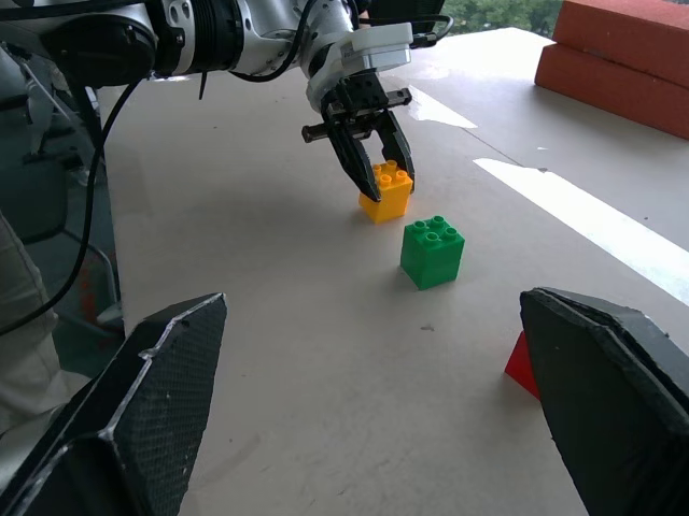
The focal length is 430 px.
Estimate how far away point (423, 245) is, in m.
0.28
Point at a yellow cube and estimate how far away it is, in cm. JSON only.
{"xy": [393, 182], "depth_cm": 34.3}
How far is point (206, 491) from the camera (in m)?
0.20
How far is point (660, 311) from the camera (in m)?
0.28
